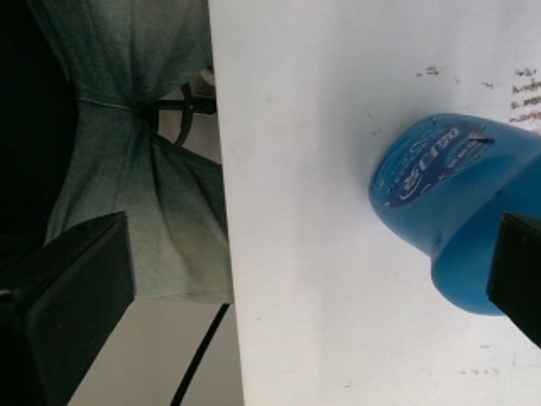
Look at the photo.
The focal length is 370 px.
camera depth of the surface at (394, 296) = 0.321 metres
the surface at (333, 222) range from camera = 0.308 metres
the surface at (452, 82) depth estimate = 0.273 metres
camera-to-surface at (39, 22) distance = 0.356 metres
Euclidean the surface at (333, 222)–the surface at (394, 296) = 0.088 metres
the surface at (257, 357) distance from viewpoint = 0.346 metres
